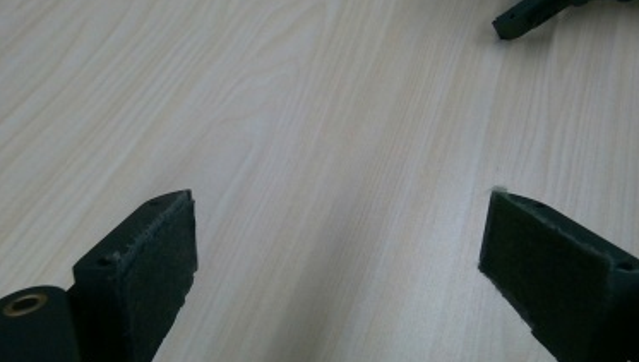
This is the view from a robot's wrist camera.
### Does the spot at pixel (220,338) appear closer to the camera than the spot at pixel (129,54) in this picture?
Yes.

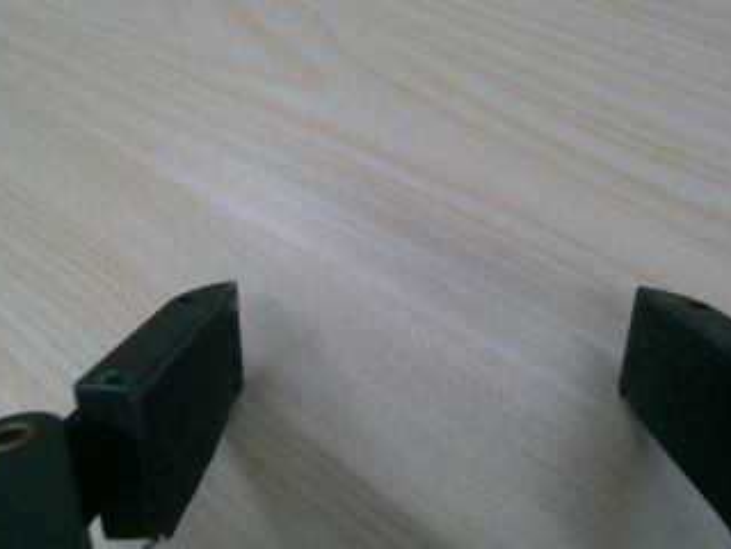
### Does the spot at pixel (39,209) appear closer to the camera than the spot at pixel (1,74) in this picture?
Yes.

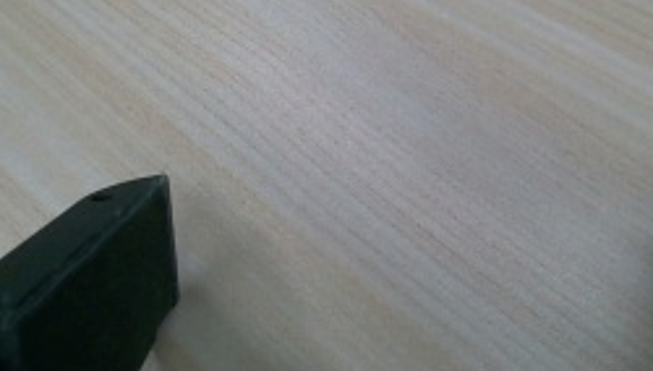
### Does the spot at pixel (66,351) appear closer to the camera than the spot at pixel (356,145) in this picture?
Yes.

